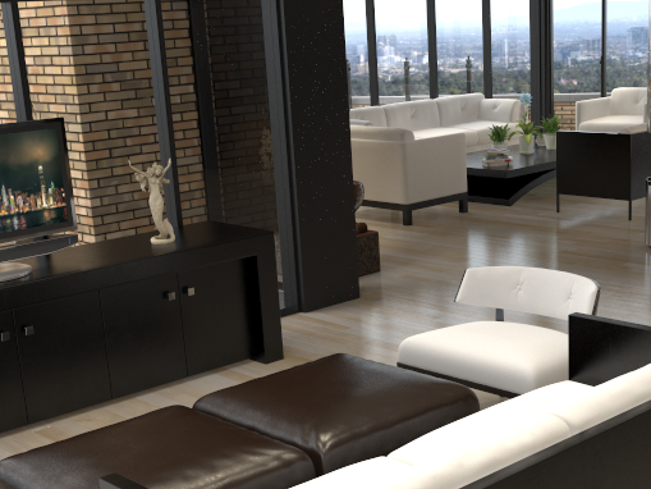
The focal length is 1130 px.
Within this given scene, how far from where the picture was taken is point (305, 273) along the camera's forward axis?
24.1ft

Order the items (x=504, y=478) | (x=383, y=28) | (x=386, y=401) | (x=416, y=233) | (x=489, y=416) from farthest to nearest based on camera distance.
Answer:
(x=383, y=28) > (x=416, y=233) > (x=386, y=401) > (x=489, y=416) > (x=504, y=478)

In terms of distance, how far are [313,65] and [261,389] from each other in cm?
329

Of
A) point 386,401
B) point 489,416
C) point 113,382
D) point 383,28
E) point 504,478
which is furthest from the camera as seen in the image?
point 383,28

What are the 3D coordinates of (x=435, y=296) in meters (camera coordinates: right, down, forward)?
(0.74, 0.35, 7.61)

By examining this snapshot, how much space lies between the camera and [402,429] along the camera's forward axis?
162 inches

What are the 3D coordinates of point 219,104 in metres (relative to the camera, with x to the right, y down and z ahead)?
(-0.63, -0.83, 6.90)

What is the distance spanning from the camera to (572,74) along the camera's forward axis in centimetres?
1489

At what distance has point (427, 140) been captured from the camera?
10.2m

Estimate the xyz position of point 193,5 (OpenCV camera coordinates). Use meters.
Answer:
(-0.76, -1.37, 6.71)

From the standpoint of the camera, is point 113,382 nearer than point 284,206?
Yes

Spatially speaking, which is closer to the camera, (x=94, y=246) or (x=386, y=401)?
(x=386, y=401)

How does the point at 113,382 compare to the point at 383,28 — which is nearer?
the point at 113,382

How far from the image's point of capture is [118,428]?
4.07m

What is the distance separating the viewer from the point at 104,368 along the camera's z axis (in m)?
5.75

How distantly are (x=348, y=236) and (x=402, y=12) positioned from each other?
632cm

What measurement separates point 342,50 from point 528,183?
416 cm

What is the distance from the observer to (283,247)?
7.34 metres

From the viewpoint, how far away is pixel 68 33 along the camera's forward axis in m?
6.22

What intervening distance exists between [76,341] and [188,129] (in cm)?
168

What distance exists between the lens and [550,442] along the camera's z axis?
293cm

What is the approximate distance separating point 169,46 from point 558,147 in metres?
4.73

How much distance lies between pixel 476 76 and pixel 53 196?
9.30 metres
